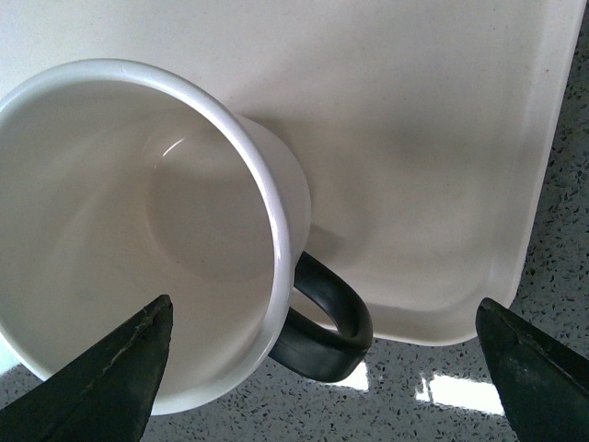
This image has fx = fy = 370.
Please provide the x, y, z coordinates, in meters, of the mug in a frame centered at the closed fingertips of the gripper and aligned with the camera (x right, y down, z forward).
(-0.082, -0.038, 0.076)
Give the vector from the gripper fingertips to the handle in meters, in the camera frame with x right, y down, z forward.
(0.001, 0.015, 0.006)
